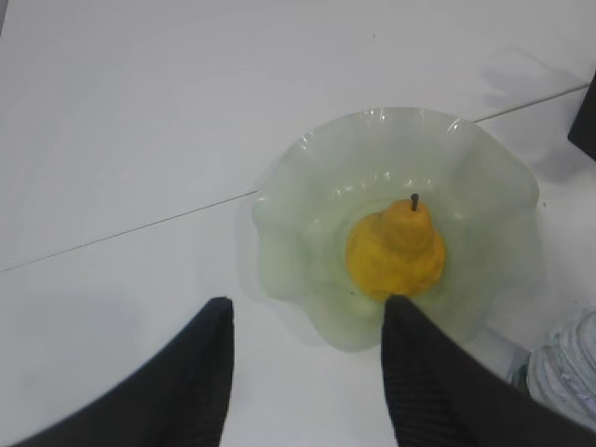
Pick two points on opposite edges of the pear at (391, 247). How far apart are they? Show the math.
True span ≈ 6.8 cm
Endpoints: (374, 213), (415, 295)
Span in the image = sqrt((415 - 374)^2 + (295 - 213)^2) = 92 px
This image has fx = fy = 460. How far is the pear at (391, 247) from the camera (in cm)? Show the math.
Depth = focal length * true span / span in the image = 460 * 6.8 / 92 = 34.0 cm
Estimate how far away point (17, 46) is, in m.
0.71
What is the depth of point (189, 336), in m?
0.10
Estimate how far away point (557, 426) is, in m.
0.07
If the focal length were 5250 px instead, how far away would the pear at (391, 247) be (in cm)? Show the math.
Depth = focal length * true span / span in the image = 5250 * 6.8 / 92 = 388.0 cm
